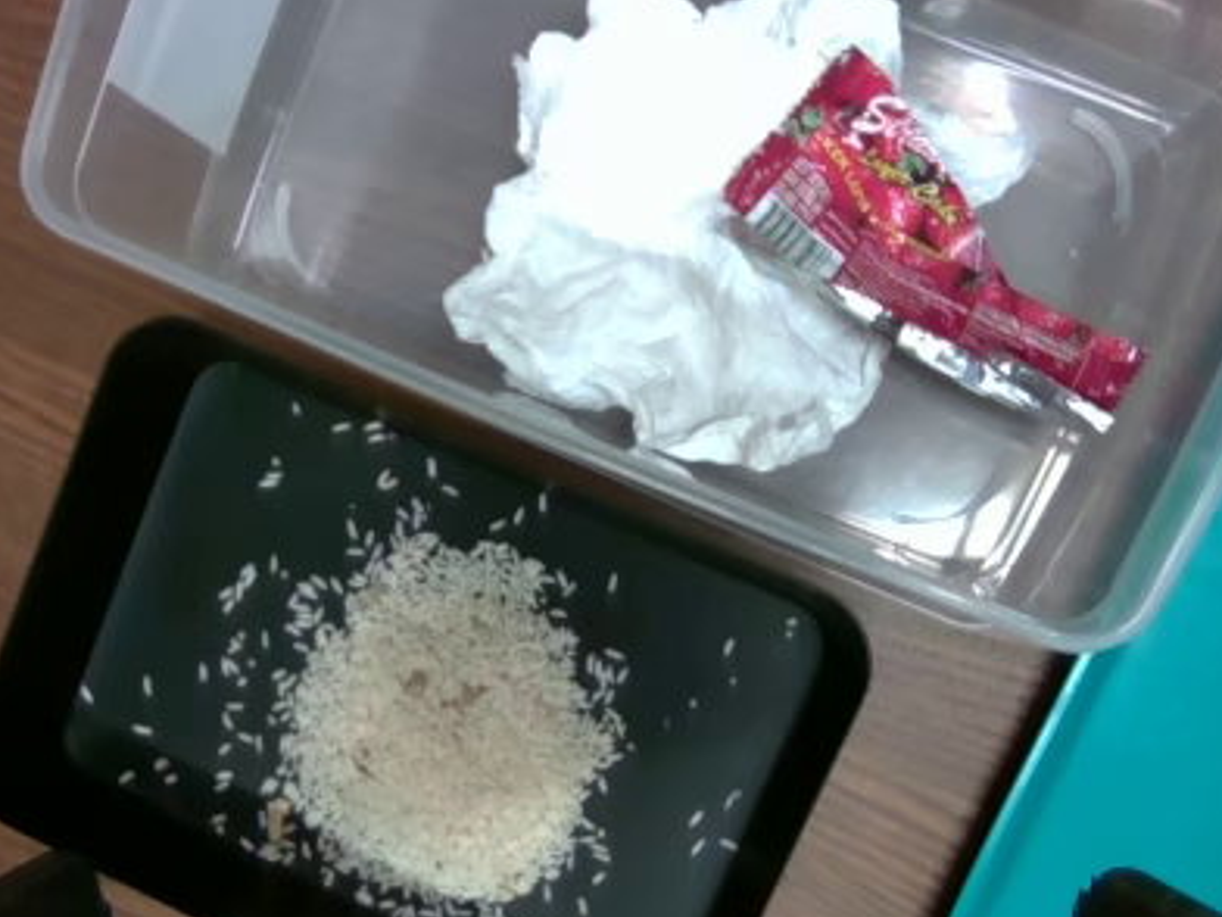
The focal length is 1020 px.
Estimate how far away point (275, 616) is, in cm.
37.5
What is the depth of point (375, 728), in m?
0.371
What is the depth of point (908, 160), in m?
0.311
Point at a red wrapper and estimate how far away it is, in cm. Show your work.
Position in the image: (846, 194)
Endpoints: (788, 122), (1085, 420)
Size in pixels = sqrt((1085 - 788)^2 + (420 - 122)^2) = 421 px
Actual size ≈ 12.8 cm
Depth = focal length * actual size / size in pixels = 1020 * 12.8 / 421 = 31.0 cm
